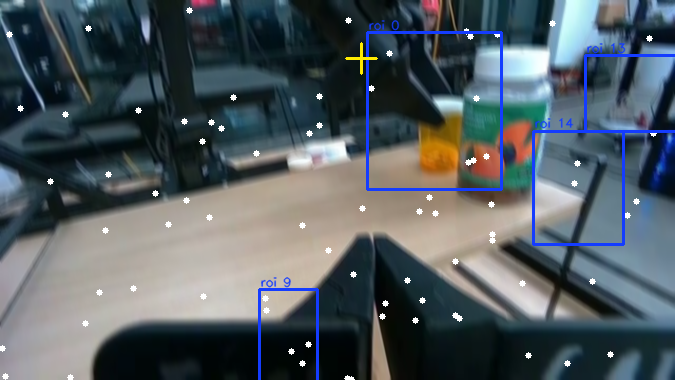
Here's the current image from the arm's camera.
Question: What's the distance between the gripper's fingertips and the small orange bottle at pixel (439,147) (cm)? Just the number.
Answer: 24.4

